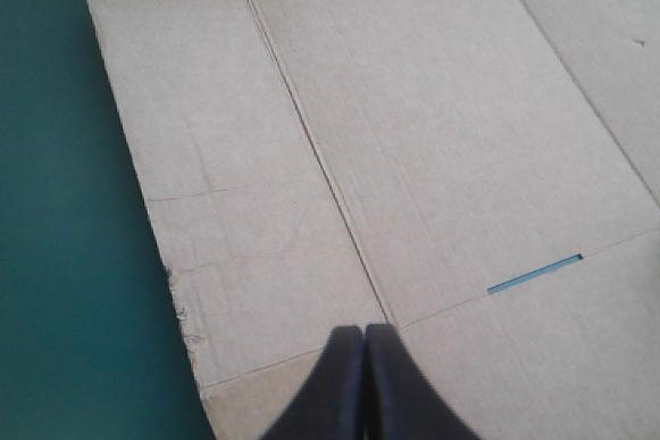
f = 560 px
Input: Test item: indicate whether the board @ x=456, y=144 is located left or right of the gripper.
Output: right
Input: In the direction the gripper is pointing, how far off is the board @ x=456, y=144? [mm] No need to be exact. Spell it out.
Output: two hundred thirty millimetres
